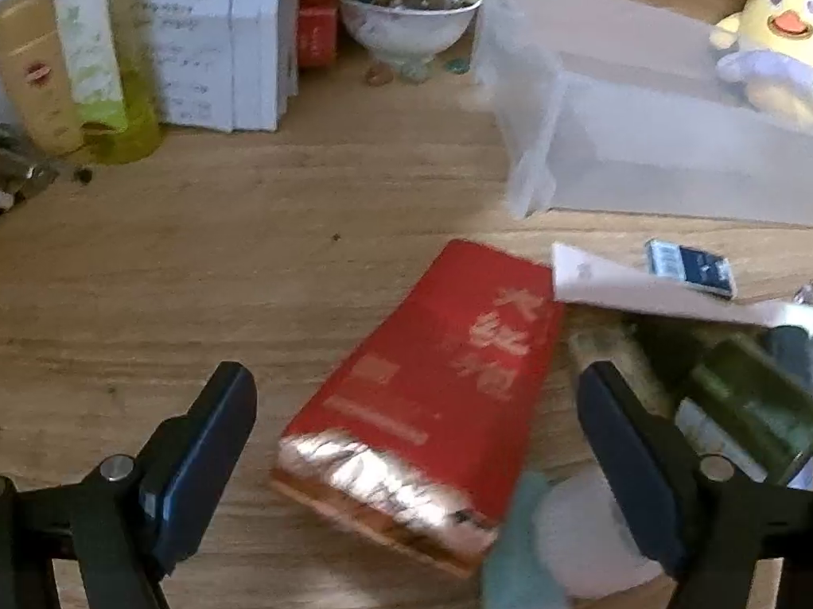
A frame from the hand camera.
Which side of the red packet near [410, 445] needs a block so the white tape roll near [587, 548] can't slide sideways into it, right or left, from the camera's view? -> right
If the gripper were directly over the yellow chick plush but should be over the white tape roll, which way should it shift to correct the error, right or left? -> left
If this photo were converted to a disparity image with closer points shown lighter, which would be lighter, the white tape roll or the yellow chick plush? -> the white tape roll
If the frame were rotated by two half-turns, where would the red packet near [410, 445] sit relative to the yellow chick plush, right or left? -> left
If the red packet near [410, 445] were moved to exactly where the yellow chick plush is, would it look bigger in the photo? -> no
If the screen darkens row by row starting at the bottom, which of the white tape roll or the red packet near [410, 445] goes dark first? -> the white tape roll
